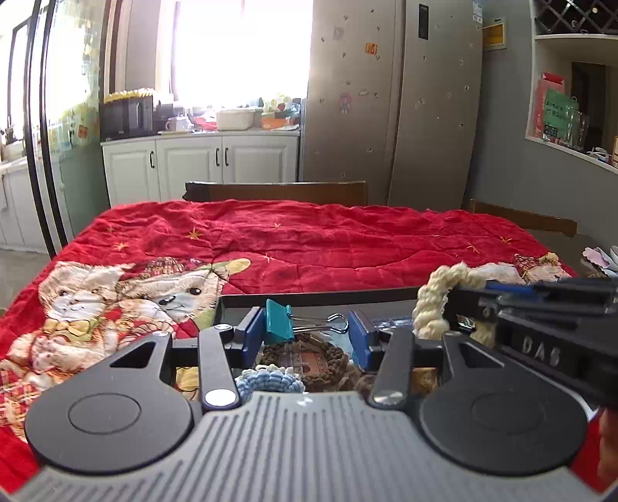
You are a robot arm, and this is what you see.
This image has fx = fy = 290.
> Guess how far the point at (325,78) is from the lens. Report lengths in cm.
115.2
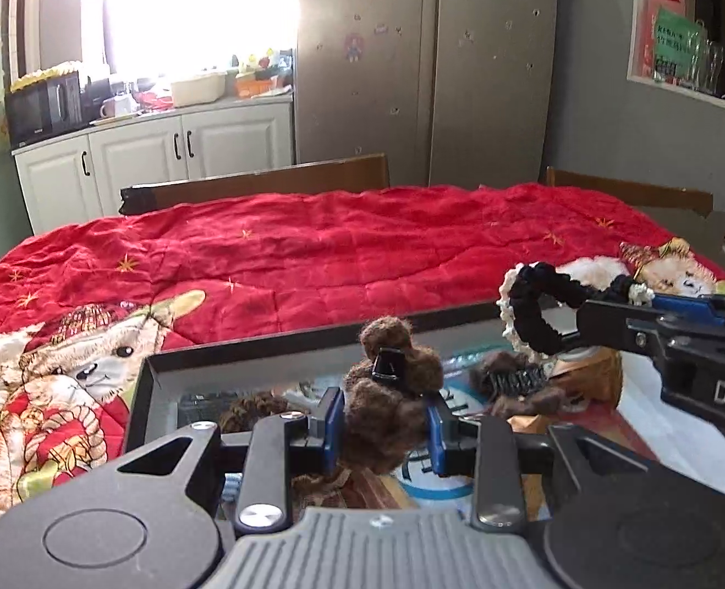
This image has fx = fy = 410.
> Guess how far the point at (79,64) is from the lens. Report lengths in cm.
133.2
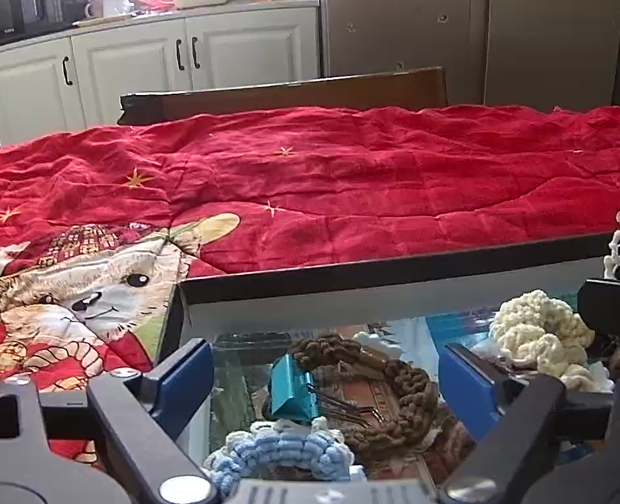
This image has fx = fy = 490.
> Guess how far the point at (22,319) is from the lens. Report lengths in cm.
26.8
